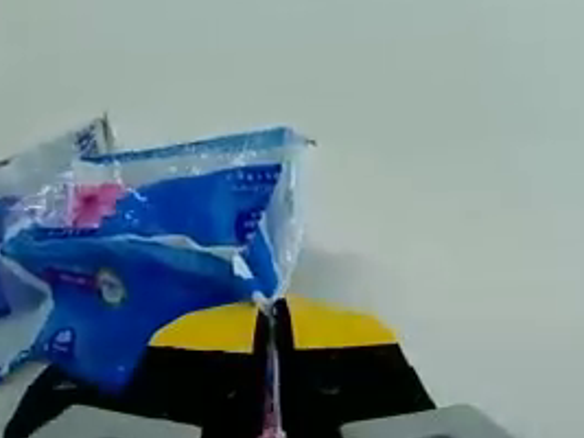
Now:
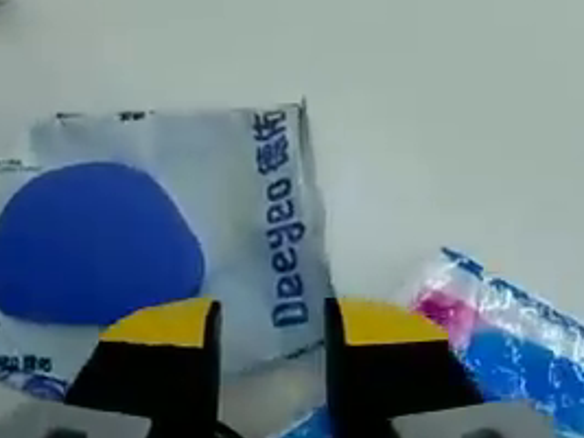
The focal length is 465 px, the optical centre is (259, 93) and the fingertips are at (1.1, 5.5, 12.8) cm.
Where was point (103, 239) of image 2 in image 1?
[0, 251]
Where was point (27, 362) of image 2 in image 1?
out of view
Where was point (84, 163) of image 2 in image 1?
out of view
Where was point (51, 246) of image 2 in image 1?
out of view
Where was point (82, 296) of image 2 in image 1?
out of view
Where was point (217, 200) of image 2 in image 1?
[64, 200]
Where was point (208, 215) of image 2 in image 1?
[61, 212]
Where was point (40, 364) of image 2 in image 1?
out of view
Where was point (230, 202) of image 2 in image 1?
[72, 198]
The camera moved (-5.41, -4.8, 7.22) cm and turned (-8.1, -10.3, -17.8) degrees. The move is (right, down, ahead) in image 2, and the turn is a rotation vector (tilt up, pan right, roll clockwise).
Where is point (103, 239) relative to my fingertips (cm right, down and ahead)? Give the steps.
Match in image 1: (0, 251)
Lens distortion: noticeable, but triangulation still works here
Without the rotation = (0, 251) rotated by (8.1, 10.3, 17.8) degrees = (83, 107)
Shift in y = 107 - 239 = -132 px
Pixels from centre = 107 - 93 = 14 px
Depth = (focal length * move down - pixels from centre * move ahead) / shift = (465 * (-4.8) - 14 * 7.22) / (-132) = (-2232 - 101.08) / (-132) = -2333.08 / (-132) = 17.7 cm
Right of the camera ~ -6.4 cm
Down from the camera ~ 6.0 cm
Offset = (right, down, depth) - fingertips = (-6.4, 6.0, 17.7) - (1.1, 5.5, 12.8) = (-7.5, 0.5, 4.9) cm
Would the fingertips close on that exact spot? no
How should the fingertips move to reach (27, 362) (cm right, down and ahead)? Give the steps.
Match in image 1: out of view, so can't triangulate
Depth by eye ~ 15.7 cm
Right of the camera ~ -10.0 cm
Down from the camera ~ 11.6 cm
Offset = (right, down, depth) - fingertips = (-10.0, 11.6, 15.7) - (1.1, 5.5, 12.8) = (-11.1, 6.1, 2.9) cm
Would the fingertips close on that exact spot? no
